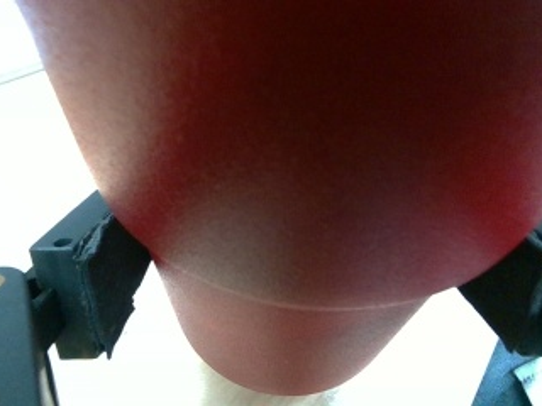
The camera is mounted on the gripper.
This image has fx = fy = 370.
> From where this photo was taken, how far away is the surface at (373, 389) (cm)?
Estimated at 13.3 centimetres.
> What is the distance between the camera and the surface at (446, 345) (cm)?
Maybe 14.6 centimetres.
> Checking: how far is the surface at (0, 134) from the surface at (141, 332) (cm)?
I'd say 15.0 centimetres.
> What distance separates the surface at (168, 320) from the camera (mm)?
Depth: 142 millimetres.
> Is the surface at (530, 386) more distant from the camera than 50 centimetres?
no
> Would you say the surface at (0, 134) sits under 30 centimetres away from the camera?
yes
